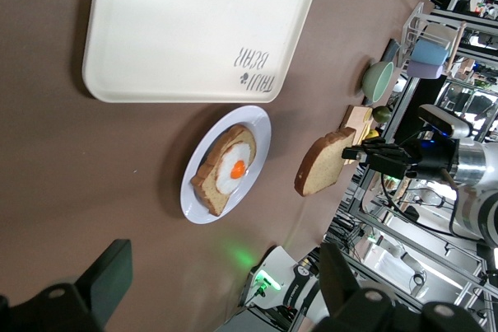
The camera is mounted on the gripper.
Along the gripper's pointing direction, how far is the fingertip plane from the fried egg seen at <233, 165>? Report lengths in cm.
Estimated 34.3 centimeters.
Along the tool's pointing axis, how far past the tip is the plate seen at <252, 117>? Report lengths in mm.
Still 376 millimeters.
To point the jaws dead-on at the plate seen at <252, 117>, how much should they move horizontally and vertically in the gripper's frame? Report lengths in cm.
The gripper should go 2.0 centimeters to the right and 6.4 centimeters up.
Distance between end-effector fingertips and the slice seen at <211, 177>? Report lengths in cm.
I'd put it at 32.1 centimeters.
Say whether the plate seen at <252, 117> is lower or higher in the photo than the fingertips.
In the photo, the plate seen at <252, 117> appears higher than the fingertips.
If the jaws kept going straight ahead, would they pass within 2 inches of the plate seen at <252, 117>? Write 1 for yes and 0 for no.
0
